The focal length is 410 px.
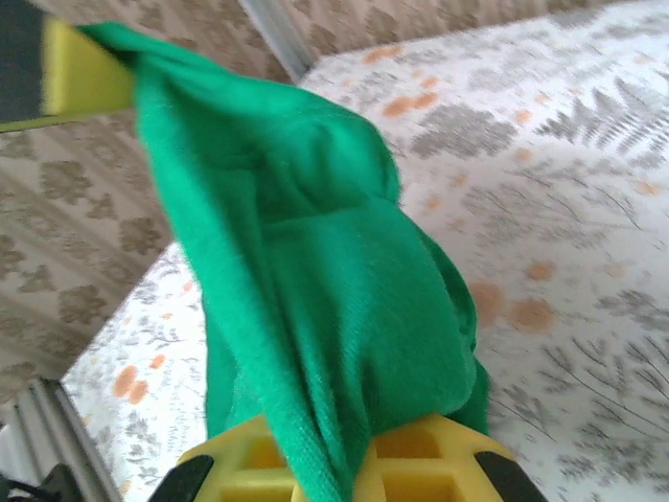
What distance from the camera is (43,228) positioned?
23.40 inches

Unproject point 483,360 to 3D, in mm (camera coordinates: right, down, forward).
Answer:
(106, 80, 296)

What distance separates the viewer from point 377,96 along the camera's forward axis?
59.0cm

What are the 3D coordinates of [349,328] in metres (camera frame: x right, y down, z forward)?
(0.002, 0.014, 0.072)

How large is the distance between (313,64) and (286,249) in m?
0.841

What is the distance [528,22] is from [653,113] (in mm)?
242

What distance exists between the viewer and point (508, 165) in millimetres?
391

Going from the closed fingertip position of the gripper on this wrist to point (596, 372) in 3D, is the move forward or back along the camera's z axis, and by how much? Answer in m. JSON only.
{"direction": "forward", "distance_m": 0.162}

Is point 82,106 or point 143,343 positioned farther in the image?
point 143,343

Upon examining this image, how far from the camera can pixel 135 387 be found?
0.486 meters

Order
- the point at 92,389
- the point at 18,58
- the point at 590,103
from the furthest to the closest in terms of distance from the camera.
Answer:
the point at 92,389 → the point at 590,103 → the point at 18,58

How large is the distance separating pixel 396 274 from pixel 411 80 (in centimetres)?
55.5

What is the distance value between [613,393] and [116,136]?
2.310 feet

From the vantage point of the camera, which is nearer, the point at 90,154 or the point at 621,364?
the point at 621,364

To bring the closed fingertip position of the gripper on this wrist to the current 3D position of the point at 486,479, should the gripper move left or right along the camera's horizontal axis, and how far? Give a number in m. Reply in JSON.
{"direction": "right", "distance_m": 0.020}

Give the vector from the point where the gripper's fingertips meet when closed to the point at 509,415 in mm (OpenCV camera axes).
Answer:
(112, 73, 173)

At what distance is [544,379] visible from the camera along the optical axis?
0.269m

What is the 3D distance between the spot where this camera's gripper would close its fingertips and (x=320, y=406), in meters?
0.033

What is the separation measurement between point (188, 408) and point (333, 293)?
406mm

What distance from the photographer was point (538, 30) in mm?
488

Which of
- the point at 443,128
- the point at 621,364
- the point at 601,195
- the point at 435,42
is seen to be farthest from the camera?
the point at 435,42

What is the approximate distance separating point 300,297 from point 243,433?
2.5cm

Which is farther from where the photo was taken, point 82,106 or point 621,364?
point 621,364

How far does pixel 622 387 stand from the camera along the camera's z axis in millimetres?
244

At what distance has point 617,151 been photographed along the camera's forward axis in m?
0.339

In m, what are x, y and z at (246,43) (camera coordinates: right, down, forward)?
(-0.172, -0.390, 0.763)

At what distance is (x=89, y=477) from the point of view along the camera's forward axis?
17.20 inches
